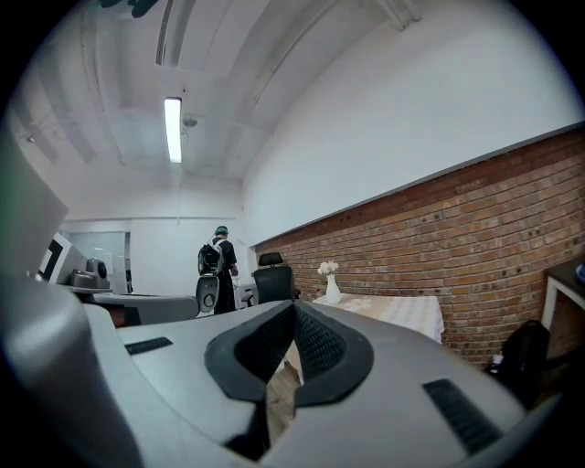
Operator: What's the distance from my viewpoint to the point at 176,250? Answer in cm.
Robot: Its depth is about 225.9 centimetres.
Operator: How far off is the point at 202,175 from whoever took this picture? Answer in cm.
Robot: 275.9 centimetres.
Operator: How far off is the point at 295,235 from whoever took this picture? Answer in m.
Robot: The point at 295,235 sits about 1.801 metres away.
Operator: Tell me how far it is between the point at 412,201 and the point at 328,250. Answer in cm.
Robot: 85.1 centimetres
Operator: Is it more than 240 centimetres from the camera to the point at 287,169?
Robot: no
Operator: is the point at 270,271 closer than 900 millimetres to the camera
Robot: no
